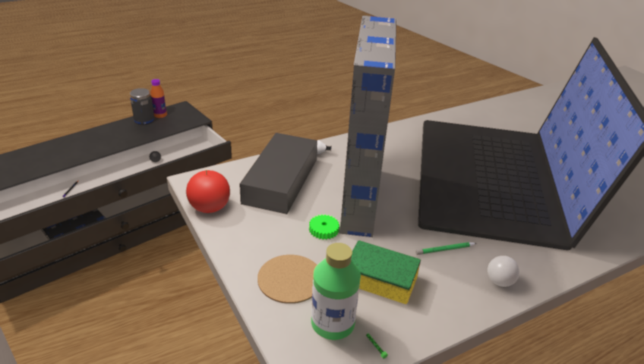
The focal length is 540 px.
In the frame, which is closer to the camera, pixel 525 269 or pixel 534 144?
pixel 525 269

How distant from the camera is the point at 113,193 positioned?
1770 mm

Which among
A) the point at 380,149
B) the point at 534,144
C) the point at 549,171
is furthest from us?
the point at 534,144

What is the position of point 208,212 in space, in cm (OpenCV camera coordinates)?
(-17.9, 4.9, 86.0)

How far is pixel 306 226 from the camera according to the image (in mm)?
858

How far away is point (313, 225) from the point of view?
2.755ft

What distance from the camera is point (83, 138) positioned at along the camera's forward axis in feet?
6.36

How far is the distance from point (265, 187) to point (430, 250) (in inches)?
10.74

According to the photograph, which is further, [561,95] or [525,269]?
[561,95]

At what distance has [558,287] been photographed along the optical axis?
775 millimetres

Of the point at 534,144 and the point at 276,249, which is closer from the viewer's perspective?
the point at 276,249

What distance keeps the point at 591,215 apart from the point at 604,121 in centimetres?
15.9

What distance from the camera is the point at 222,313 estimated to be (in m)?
1.88

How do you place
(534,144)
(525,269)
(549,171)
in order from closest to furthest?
(525,269) → (549,171) → (534,144)

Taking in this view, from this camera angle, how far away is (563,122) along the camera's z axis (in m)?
1.00

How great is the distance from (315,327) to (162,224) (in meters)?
1.60

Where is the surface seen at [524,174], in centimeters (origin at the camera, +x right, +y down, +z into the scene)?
(36.6, -1.4, 98.4)

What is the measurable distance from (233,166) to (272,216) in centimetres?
16.0

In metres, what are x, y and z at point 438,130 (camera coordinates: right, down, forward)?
(0.236, -0.105, 1.103)

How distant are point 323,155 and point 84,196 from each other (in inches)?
39.91

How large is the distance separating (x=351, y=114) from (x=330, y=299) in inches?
9.60

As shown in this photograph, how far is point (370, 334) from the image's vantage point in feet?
2.27

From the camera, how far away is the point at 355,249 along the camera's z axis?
768 millimetres
